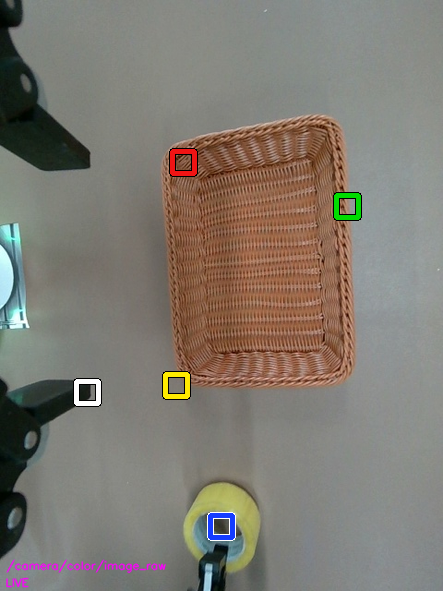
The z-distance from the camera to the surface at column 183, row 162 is 50.1 cm.
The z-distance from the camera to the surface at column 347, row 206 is 44.1 cm.
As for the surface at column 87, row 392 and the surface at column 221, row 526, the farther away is the surface at column 221, row 526.
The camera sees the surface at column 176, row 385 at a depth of 58.4 cm.
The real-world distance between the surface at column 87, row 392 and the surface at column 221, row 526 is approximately 55.6 cm.
